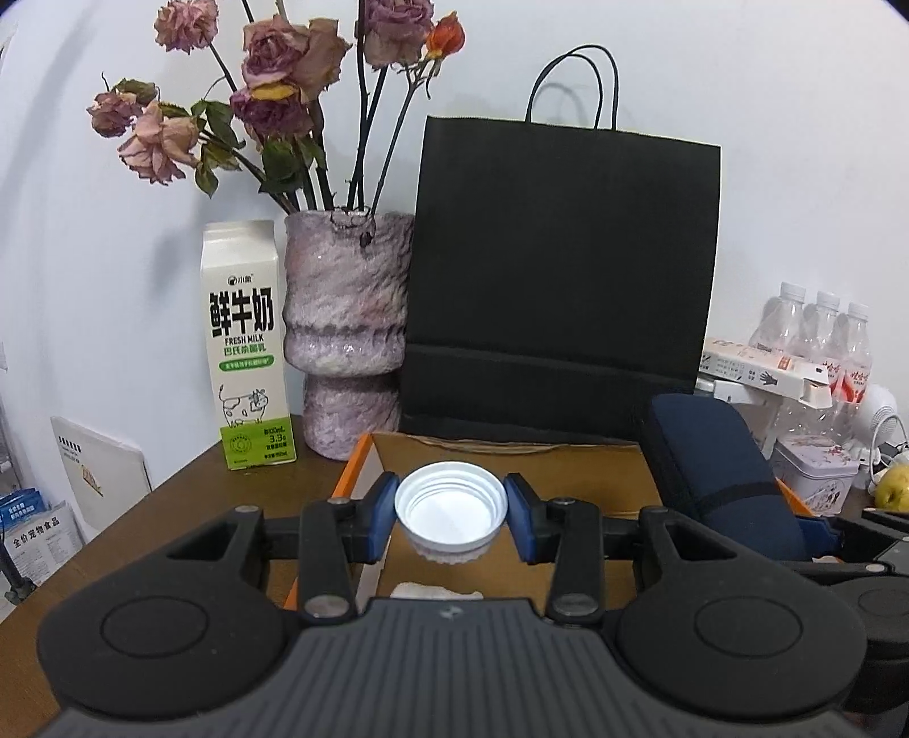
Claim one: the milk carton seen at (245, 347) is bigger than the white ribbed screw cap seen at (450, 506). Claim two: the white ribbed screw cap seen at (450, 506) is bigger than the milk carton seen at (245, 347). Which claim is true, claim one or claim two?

Claim one.

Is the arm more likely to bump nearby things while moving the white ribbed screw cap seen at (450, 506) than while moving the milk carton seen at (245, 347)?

No.

